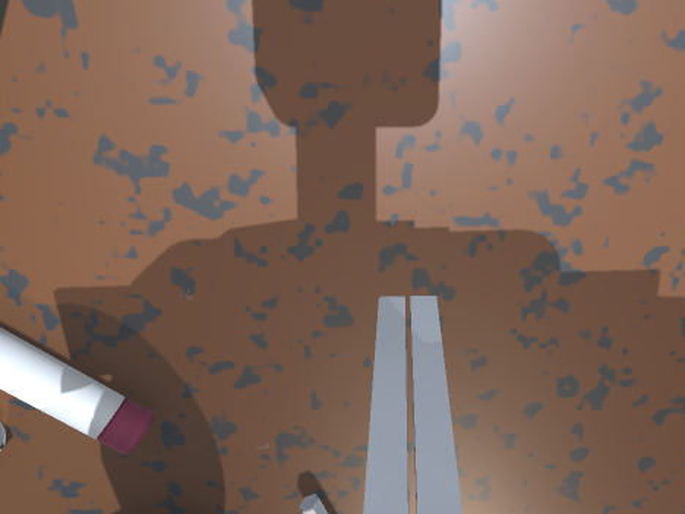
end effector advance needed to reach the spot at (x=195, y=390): 2.4 in
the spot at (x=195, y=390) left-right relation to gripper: Left
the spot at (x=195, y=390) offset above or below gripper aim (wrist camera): 2.3 in down
